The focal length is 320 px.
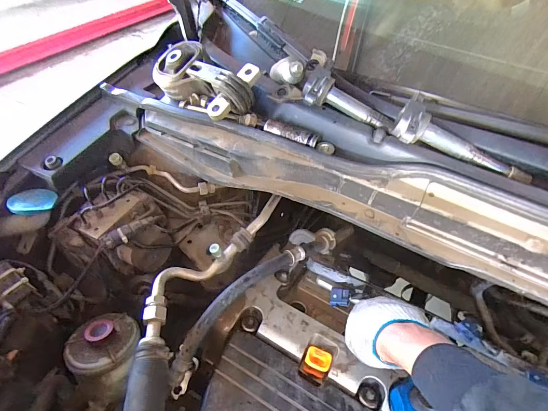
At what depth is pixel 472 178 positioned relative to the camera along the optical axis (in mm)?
365

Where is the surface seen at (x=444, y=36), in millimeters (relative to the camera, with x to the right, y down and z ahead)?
(254, -252, 472)

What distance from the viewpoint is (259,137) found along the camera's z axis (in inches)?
17.42

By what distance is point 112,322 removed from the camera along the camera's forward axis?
42.6 cm

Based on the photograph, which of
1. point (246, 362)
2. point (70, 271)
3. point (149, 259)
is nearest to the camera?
point (246, 362)

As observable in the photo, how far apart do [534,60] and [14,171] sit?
76.0cm

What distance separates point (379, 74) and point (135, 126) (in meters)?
0.409

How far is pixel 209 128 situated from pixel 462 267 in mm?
396

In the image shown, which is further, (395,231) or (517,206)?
(395,231)

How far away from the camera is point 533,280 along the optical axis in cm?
38.1

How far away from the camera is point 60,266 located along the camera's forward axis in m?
0.539

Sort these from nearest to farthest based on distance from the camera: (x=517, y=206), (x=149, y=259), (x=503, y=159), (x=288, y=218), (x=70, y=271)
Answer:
1. (x=517, y=206)
2. (x=503, y=159)
3. (x=149, y=259)
4. (x=70, y=271)
5. (x=288, y=218)

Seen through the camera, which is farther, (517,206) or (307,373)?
(307,373)

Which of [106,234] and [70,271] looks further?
[70,271]

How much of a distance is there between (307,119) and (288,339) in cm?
31.7

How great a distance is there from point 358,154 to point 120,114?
414 millimetres

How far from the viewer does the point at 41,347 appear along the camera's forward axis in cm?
44.5

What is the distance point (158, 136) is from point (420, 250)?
432 millimetres

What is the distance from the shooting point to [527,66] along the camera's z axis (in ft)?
1.423

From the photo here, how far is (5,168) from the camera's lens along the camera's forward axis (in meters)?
0.468

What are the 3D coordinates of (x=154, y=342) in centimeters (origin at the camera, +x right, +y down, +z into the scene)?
(-14.3, 16.4, 38.1)

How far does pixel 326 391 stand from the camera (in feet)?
1.362

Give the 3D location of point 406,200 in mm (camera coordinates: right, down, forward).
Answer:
(164, -7, 393)
